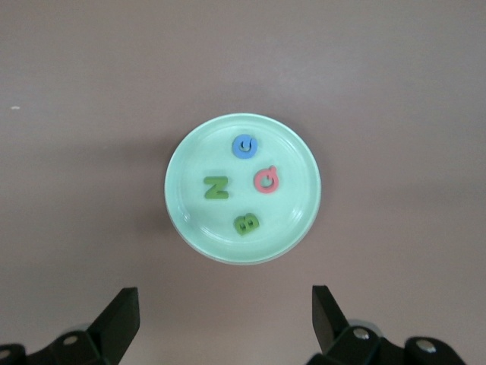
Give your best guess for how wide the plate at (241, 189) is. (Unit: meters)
0.201 meters
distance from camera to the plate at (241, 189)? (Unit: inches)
15.7 inches
